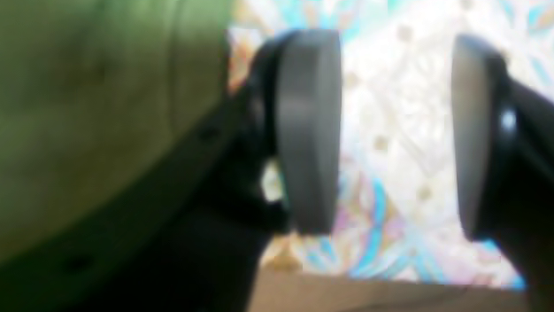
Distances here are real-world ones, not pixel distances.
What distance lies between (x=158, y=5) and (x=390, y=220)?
0.477 feet

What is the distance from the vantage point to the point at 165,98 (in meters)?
0.227

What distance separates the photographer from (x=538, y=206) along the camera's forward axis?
0.074 m

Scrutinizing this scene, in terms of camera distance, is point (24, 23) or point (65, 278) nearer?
point (65, 278)

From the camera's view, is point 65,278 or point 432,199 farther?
point 432,199

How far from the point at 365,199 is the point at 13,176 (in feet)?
0.493

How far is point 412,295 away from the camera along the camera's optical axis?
250mm

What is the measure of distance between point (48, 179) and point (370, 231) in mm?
143

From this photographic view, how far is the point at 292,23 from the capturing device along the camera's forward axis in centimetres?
21.8

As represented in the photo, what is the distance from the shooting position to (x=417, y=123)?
9.01 inches

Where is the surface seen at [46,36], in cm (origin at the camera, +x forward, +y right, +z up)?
(22.2, -9.3, 5.1)

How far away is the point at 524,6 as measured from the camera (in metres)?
0.215

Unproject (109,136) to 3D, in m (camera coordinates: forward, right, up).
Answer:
(0.230, -0.069, 0.010)

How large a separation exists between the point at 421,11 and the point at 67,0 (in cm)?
15.3

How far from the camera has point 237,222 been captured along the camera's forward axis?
91mm

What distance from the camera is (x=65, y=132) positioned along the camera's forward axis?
0.230 metres

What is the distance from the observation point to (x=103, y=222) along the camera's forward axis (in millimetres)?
73

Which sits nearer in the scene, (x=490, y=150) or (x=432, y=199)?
(x=490, y=150)

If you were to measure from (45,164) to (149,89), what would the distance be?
5.2cm

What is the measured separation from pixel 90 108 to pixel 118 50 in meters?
0.027

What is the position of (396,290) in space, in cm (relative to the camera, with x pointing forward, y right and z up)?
(24.9, 6.1, -6.8)
